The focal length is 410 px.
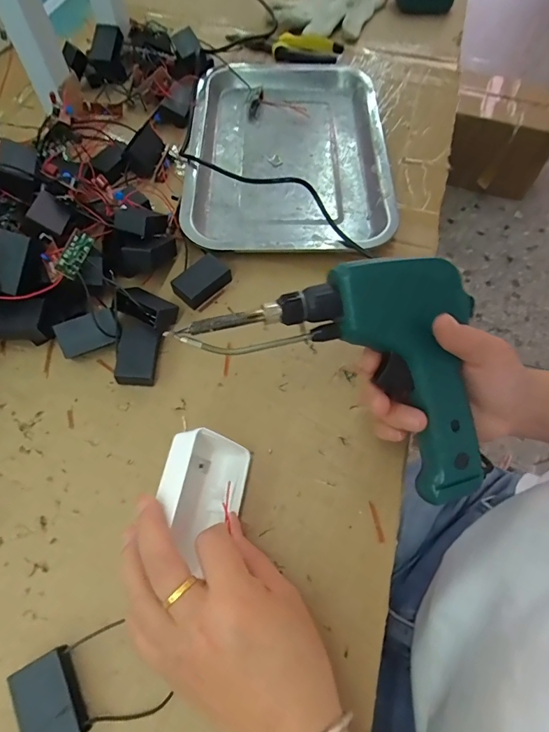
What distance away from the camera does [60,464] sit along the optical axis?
30.7 centimetres

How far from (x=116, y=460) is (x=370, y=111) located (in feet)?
1.544

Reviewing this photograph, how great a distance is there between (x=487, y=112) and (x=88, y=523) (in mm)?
1816

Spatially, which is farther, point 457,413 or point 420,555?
point 420,555

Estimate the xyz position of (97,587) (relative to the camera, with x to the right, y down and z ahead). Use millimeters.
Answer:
(-117, 147, 271)

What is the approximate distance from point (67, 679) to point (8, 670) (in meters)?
0.046

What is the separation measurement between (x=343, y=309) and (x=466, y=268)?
4.680 feet

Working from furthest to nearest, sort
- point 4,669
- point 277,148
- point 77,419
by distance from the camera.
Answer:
point 277,148 > point 77,419 > point 4,669

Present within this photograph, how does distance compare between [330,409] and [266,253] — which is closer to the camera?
[330,409]

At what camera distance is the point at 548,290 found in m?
1.456

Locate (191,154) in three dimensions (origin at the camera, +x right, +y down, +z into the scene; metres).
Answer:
(-0.088, -0.225, 0.435)

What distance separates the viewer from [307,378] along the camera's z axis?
34.1 cm

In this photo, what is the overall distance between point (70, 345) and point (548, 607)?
1.163 ft

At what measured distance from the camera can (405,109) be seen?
21.15 inches

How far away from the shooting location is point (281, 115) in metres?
0.500

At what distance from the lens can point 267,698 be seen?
192mm

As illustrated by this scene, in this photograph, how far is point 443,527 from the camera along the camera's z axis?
0.384 metres

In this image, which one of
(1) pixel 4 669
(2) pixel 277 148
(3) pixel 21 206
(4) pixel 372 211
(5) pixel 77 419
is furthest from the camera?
(2) pixel 277 148

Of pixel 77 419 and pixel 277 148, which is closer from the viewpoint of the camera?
pixel 77 419

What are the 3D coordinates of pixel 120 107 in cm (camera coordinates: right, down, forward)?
(-18.5, -30.9, 49.0)

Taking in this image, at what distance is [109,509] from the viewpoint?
0.292 m

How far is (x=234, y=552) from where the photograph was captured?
0.739ft

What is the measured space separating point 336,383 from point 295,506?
0.340 ft
